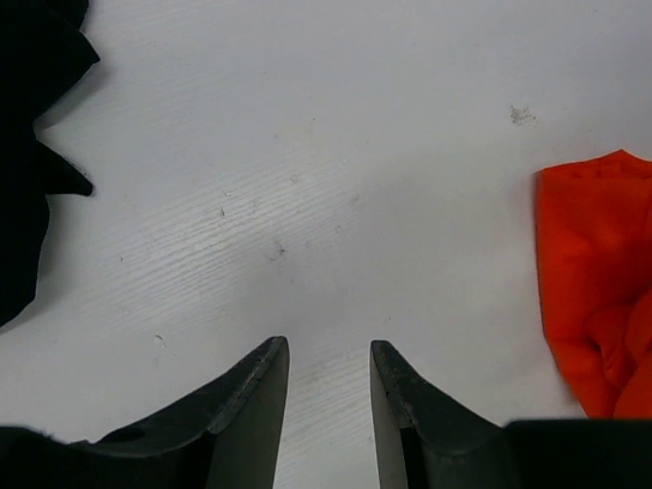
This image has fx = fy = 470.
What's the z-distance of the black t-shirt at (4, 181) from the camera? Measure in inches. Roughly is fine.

9

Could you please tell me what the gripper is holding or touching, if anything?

The gripper doesn't appear to be holding anything, as its jaws are open with only the pale surface visible between them.

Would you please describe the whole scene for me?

The view looks down on a scuffed, whitish surface with a few small marks and specks. A bright orange-red piece of fabric lies at the right edge, and a black item that looks like cloth is at the left edge. Two dark gripper fingers reach in from the bottom of the picture.

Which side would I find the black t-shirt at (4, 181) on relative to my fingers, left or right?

left

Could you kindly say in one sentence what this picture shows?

The picture shows an open dark gripper over a pale, marked surface, with bright orange-red fabric on the right and a black, cloth-like item on the left.

